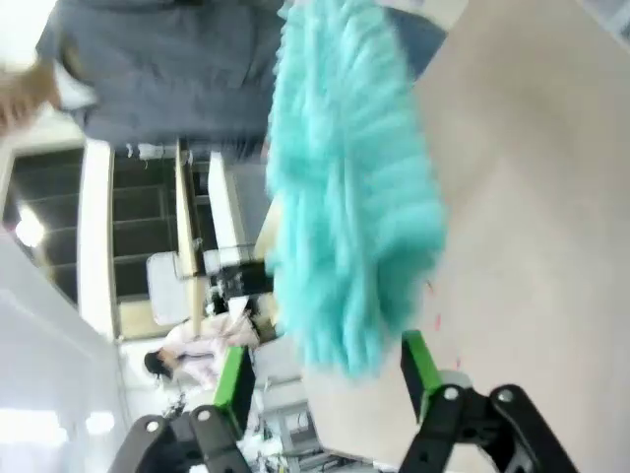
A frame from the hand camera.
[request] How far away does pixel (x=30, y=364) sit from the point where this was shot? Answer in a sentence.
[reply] From the lens, pixel (x=30, y=364) is about 87.5 inches away.
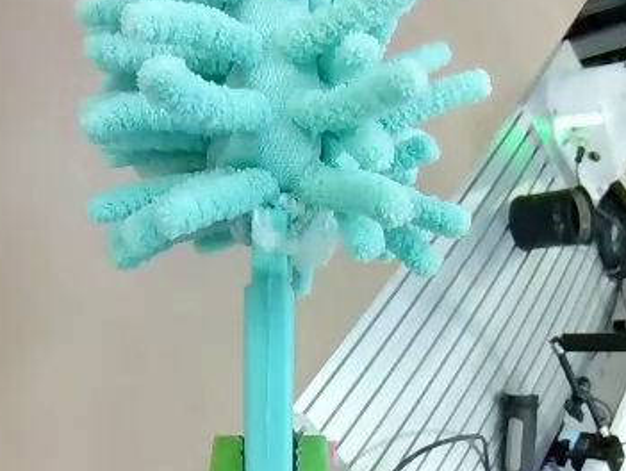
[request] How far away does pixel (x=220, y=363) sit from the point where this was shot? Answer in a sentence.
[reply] From the lens, pixel (x=220, y=363) is about 16.6 inches away.
